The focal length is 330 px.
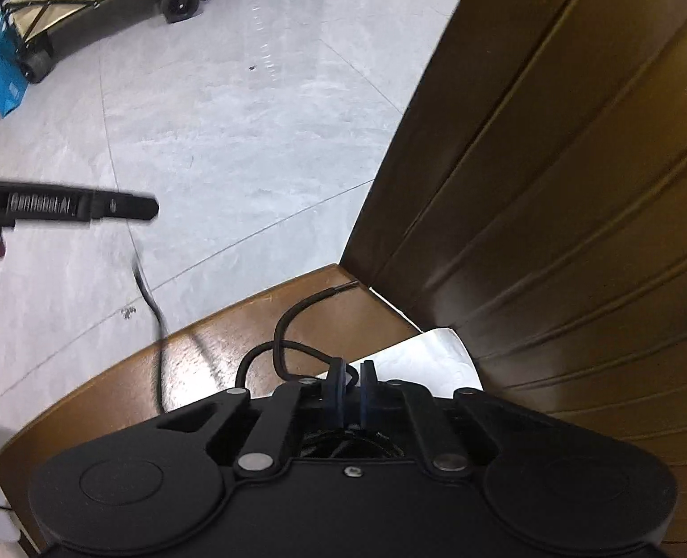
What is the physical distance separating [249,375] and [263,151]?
689mm

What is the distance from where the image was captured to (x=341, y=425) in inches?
3.49

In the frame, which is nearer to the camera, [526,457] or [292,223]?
[526,457]

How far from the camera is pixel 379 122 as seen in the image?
86.8 centimetres

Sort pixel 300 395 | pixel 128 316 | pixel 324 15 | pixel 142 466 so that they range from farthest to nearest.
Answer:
pixel 324 15
pixel 128 316
pixel 300 395
pixel 142 466

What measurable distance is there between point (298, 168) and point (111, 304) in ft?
1.758

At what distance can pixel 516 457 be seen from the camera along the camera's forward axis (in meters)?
0.053

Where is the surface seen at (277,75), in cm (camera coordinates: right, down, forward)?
(-20.8, -63.4, 88.7)

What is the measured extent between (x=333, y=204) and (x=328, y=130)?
24.3 cm

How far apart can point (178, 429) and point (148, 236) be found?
719 mm

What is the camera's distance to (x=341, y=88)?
2.947 ft

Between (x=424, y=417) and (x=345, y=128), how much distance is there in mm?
887

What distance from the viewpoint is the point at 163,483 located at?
0.148ft

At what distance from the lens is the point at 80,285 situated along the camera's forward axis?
58.7 cm

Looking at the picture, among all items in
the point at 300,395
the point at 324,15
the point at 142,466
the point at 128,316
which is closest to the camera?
the point at 142,466

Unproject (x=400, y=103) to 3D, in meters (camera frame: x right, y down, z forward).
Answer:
(0.173, -0.542, 0.913)

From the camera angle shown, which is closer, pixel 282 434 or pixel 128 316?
pixel 282 434

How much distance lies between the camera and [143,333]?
58.5cm

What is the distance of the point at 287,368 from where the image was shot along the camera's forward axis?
0.230 meters

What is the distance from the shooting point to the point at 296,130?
81.6cm

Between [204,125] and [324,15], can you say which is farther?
[324,15]

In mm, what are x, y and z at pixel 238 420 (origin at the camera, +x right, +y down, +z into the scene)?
(-27, 35, 76)

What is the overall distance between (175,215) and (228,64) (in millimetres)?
598
